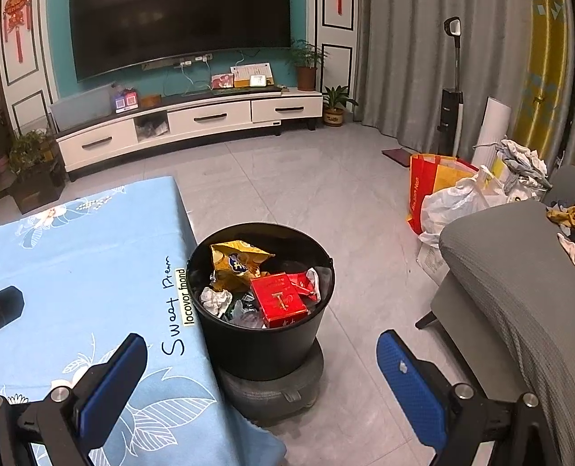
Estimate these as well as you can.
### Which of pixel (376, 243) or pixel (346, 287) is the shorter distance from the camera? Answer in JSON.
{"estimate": "pixel (346, 287)"}

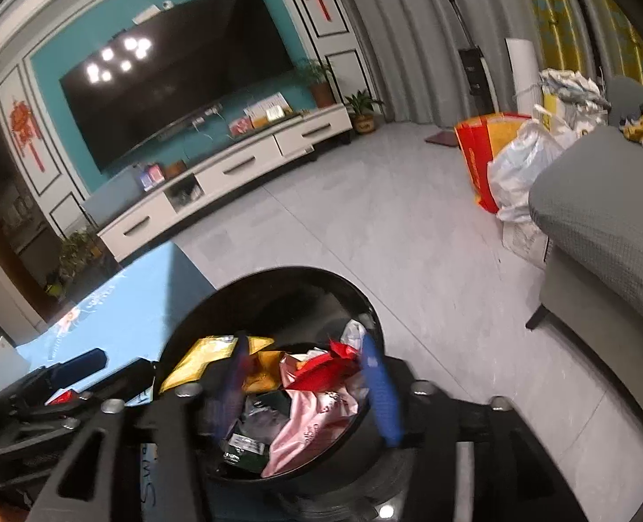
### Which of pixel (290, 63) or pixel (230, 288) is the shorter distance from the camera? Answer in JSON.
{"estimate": "pixel (230, 288)"}

